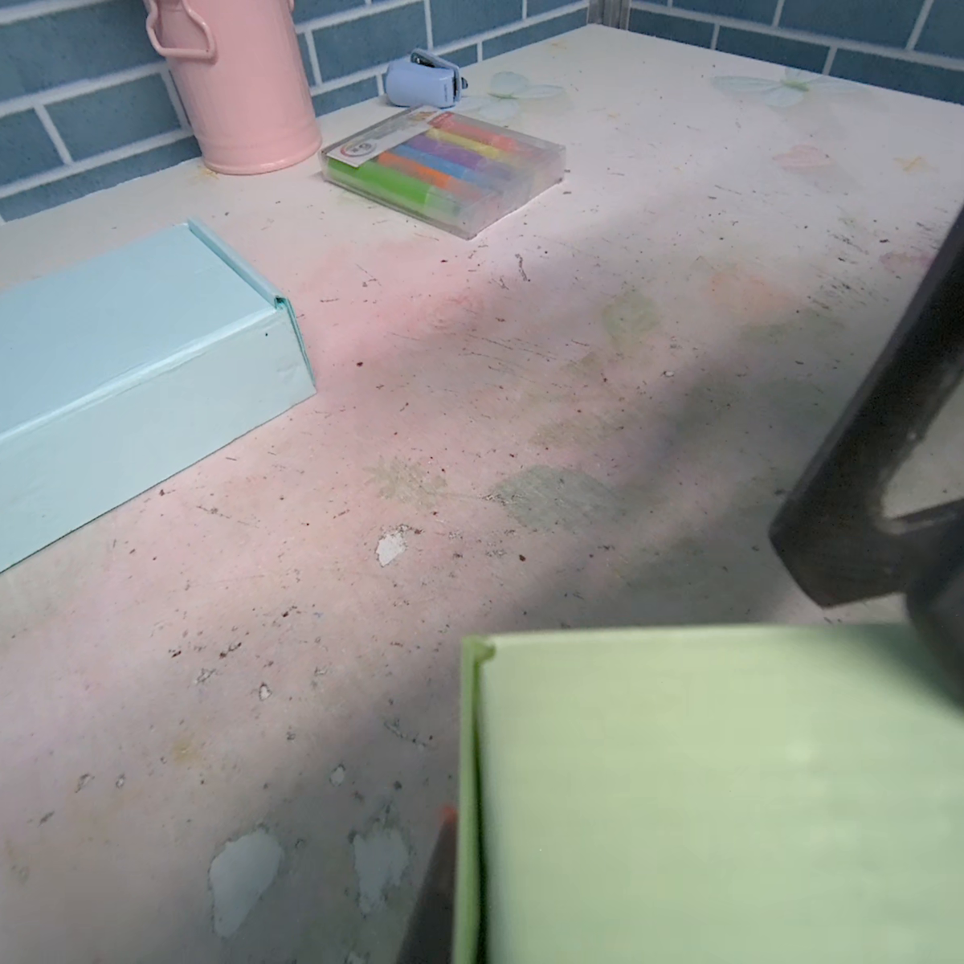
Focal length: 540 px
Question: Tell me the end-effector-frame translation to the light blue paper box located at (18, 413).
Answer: left by 6.3in, then up by 1.4in, then forward by 5.0in

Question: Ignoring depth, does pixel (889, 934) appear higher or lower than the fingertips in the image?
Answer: lower

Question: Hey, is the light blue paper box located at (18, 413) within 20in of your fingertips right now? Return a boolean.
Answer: true

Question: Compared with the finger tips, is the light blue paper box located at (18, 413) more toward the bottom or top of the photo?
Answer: top

